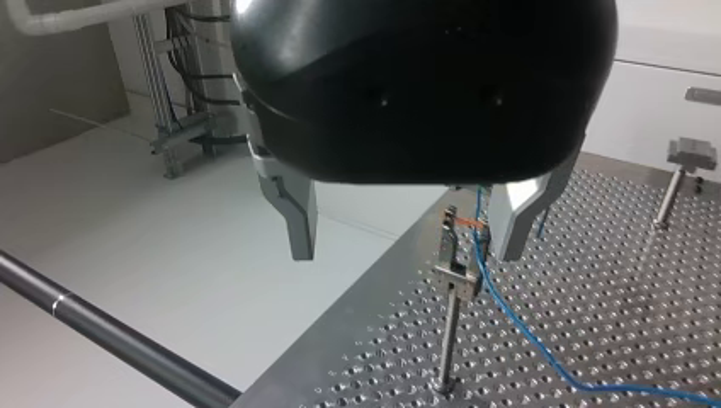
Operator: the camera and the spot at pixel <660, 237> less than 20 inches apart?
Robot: no
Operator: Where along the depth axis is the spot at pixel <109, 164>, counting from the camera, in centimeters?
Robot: It's 230.5 centimeters away.
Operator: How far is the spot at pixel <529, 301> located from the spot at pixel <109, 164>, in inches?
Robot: 87.9 inches or so.
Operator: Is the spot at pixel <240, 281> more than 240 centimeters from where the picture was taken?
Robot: no
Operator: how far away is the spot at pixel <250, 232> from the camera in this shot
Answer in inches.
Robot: Roughly 73.8 inches.
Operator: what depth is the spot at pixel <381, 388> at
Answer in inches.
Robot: It's roughly 16.7 inches from the lens.
